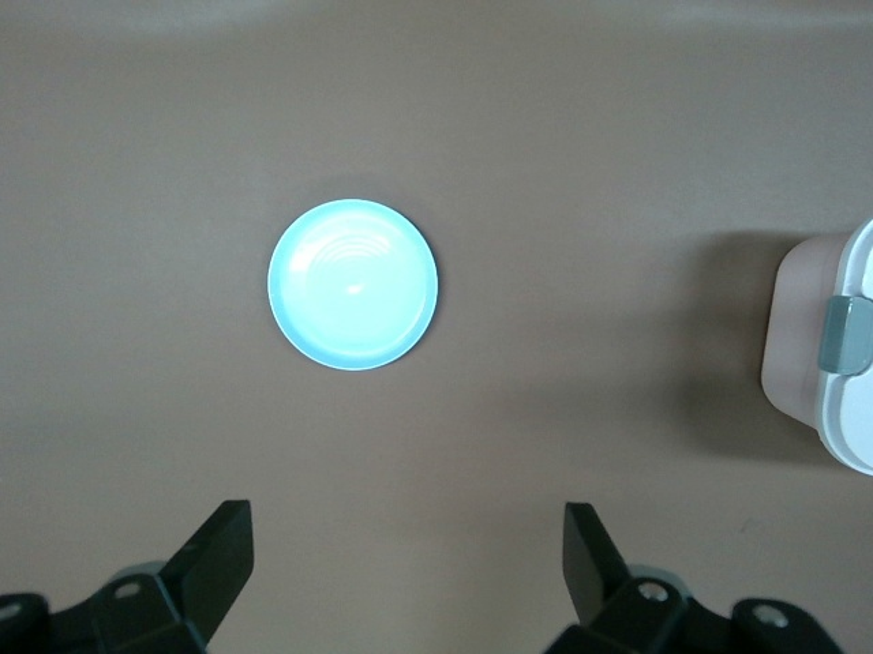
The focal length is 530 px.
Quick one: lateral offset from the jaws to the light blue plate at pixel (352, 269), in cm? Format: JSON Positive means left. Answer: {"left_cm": 8.8}
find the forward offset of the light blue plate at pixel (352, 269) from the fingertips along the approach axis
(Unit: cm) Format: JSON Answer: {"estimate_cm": 43.0}
